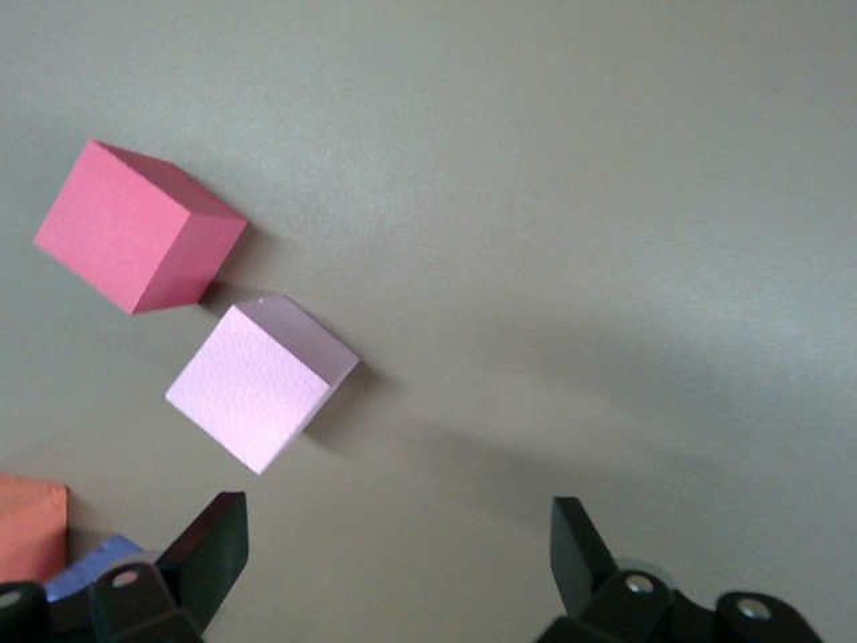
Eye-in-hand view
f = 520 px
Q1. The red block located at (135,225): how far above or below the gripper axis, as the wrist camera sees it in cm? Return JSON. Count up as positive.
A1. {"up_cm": 10}

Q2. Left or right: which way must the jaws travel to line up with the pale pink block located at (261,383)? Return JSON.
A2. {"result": "left"}

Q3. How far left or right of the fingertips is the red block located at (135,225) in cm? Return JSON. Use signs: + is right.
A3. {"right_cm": -13}

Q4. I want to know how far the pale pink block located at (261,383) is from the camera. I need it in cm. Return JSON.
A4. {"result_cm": 25}

